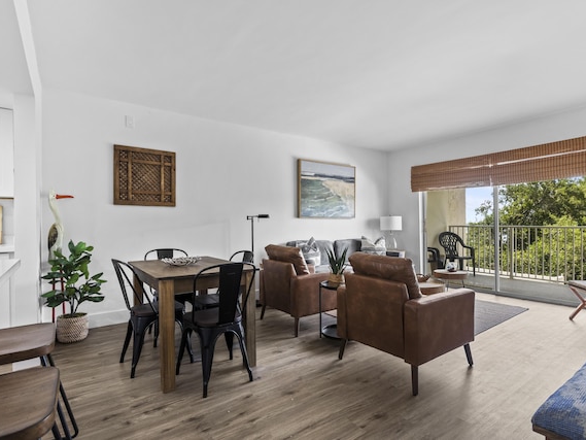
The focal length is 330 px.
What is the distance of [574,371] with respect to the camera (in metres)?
2.51

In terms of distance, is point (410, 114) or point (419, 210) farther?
point (419, 210)

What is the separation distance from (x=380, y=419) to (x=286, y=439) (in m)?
0.58

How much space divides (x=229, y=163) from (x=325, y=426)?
12.0 feet

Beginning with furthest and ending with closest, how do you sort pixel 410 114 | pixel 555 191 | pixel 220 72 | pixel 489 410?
pixel 555 191
pixel 410 114
pixel 220 72
pixel 489 410

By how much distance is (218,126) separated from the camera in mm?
4687

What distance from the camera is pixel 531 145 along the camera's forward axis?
15.2 feet

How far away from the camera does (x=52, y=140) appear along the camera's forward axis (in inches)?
141

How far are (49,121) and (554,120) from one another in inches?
245

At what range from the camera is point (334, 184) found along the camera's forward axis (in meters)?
5.92

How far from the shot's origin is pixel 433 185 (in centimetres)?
592

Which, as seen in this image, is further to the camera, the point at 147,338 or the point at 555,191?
the point at 555,191

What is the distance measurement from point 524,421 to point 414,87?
120 inches

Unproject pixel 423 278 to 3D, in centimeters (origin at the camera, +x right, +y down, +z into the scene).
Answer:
(163, 73, 408)

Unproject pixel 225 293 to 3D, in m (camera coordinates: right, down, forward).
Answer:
(-0.46, 0.50, 2.27)

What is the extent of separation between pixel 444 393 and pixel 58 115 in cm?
448

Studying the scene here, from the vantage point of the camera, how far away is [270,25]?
8.00ft

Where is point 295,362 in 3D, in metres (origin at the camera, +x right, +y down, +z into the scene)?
(0.02, 1.18, 2.75)

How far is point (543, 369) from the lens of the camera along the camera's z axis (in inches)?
101

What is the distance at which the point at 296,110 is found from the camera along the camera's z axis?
4.27 metres

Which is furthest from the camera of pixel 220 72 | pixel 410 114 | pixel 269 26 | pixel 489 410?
pixel 410 114

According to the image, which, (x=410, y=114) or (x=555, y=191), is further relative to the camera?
(x=555, y=191)

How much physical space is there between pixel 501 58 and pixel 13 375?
383 centimetres
